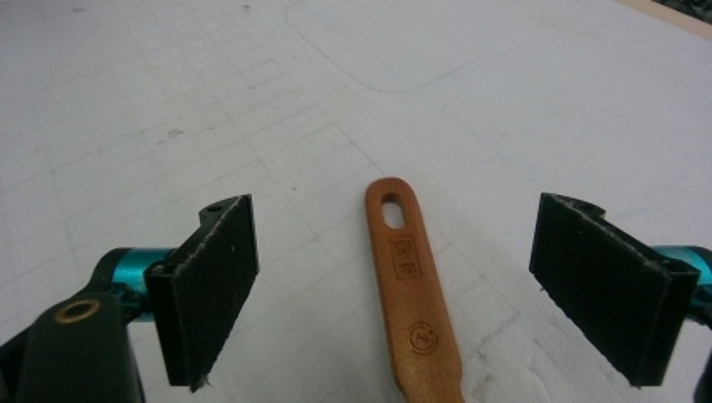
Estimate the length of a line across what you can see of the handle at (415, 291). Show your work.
Real span ≈ 2.3 cm
Endpoints: (382, 298), (439, 286)
Apparent span = sqrt((439 - 382)^2 + (298 - 286)^2) = 58 px
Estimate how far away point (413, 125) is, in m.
0.210
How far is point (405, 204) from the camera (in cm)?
16.9
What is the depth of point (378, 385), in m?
0.132
